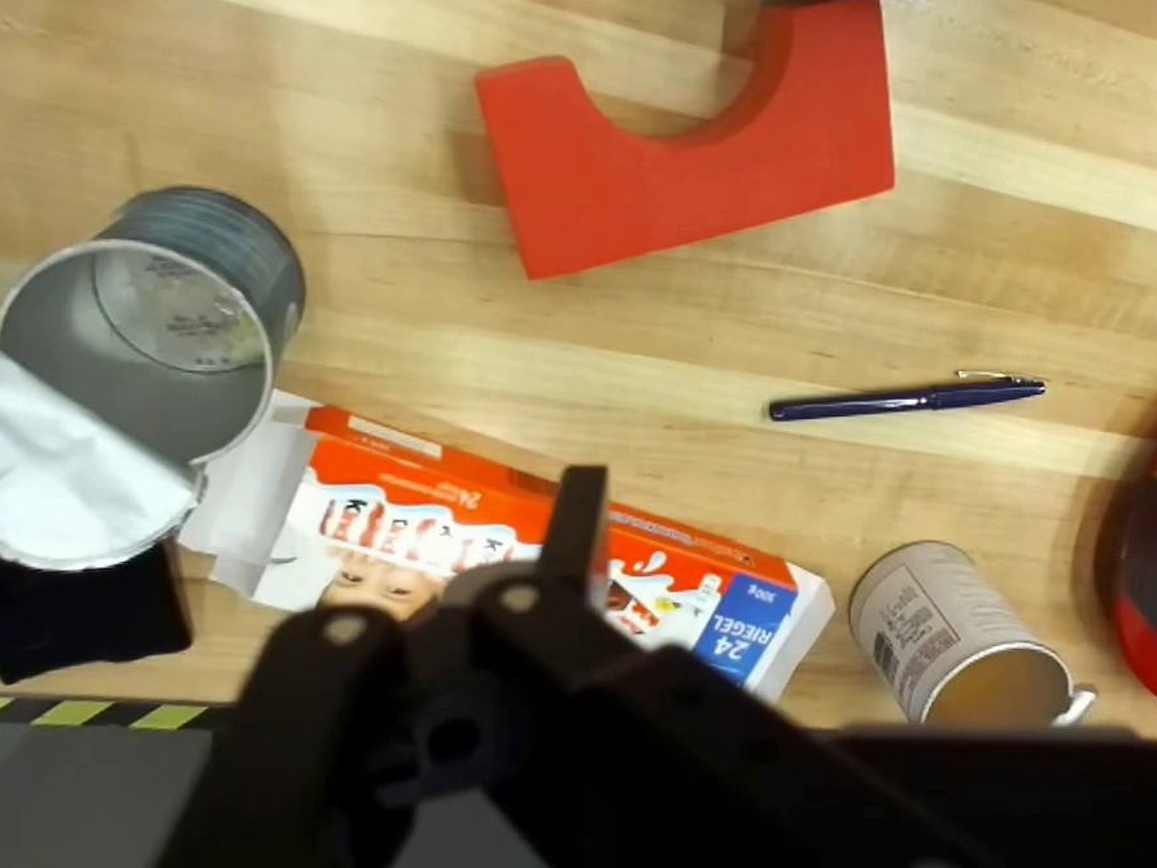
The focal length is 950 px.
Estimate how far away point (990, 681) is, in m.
0.450
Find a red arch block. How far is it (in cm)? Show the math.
Position in the image: (620, 195)
Edge pixels: (500, 178), (886, 85)
Span in pixels = √((886 - 500)² + (178 - 85)²) = 397 px
Physical span ≈ 14.9 cm
Distance from the camera = focal length · physical span / span in pixels = 950 · 14.9 / 397 = 35.7 cm
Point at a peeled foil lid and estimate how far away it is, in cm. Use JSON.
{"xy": [71, 496], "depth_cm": 28.7}
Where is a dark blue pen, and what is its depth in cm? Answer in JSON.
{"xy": [1000, 389], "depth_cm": 47.0}
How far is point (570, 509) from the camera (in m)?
0.138
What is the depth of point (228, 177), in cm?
35.3
